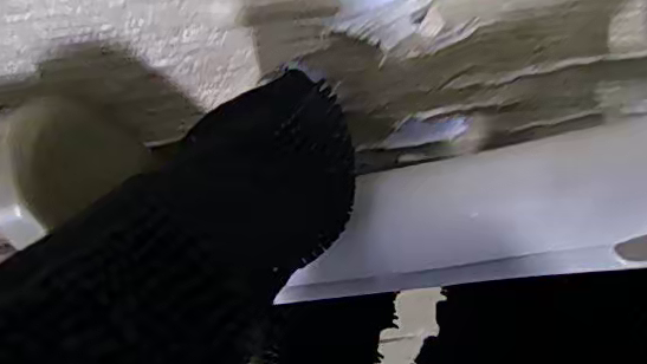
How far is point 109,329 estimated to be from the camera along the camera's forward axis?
0.066 m

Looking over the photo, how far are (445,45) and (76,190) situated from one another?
54 millimetres

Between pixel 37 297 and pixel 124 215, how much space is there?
1.2 cm

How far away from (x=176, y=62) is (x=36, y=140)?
0.82 inches

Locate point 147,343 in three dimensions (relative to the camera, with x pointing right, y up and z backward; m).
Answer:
(-0.018, -0.016, -0.067)

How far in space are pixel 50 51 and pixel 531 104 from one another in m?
0.069

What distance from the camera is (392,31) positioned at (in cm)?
8.6

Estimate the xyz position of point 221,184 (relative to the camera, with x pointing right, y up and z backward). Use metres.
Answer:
(-0.012, 0.000, -0.078)

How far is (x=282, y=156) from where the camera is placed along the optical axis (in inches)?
3.30

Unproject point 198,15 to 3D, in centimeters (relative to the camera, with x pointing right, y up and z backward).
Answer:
(-1.6, 2.1, -8.5)

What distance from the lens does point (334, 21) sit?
0.085m

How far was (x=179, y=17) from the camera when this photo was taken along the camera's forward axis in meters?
0.085

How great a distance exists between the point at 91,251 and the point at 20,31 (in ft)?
0.118

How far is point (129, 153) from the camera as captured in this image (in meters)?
0.101

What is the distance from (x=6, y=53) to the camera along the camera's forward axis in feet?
0.300

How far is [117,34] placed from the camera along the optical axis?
0.088m

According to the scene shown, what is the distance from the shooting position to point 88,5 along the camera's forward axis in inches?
3.31
